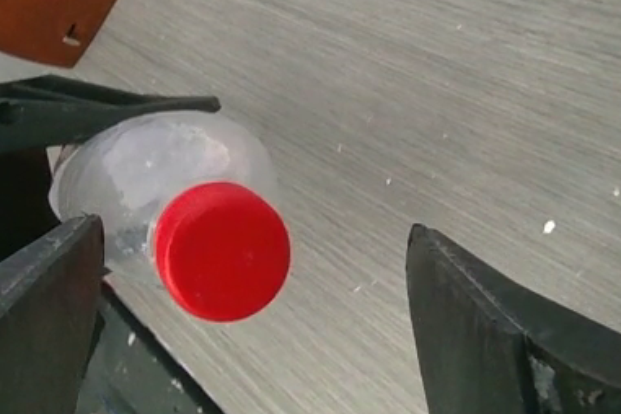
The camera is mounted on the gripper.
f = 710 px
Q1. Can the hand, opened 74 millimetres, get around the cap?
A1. Yes.

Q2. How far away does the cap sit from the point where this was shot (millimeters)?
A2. It's about 164 millimetres away.

